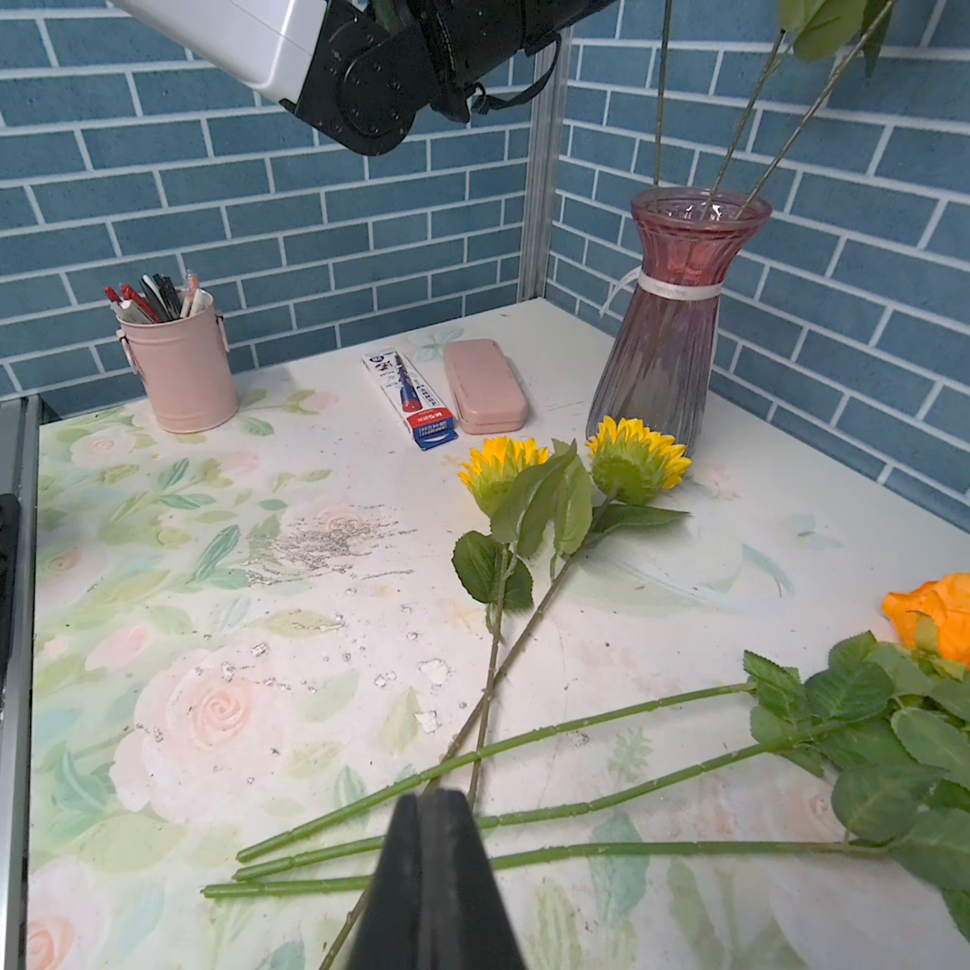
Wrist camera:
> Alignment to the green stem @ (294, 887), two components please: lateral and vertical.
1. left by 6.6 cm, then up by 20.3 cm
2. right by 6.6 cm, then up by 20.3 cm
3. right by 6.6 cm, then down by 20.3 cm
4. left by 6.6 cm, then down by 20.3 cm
4. left by 6.6 cm, then down by 20.3 cm
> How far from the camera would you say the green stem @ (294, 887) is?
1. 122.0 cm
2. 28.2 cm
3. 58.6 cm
2. 28.2 cm
